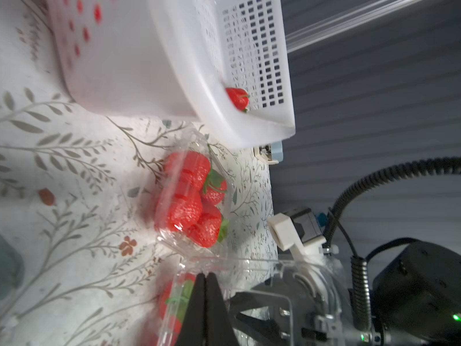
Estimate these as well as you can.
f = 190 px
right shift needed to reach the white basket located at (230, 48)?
Yes
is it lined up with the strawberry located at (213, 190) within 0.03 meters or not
Yes
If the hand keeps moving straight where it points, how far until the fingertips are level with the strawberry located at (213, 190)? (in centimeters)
Something like 10.5 centimeters.
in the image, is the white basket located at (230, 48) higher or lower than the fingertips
The white basket located at (230, 48) is higher in the image.
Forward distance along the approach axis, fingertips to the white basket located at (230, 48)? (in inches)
It's 13.2 inches.
